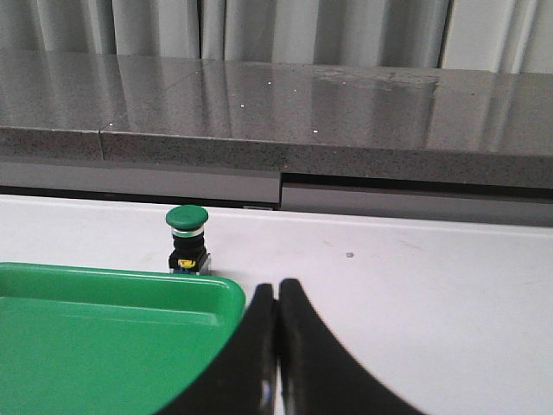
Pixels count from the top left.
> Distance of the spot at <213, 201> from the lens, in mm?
572 millimeters
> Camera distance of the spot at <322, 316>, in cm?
38.1 centimeters
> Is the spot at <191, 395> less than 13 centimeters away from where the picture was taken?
yes
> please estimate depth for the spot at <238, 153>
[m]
0.518 meters
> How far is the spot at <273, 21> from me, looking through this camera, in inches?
39.9 inches
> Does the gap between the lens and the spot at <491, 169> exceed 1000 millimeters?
no
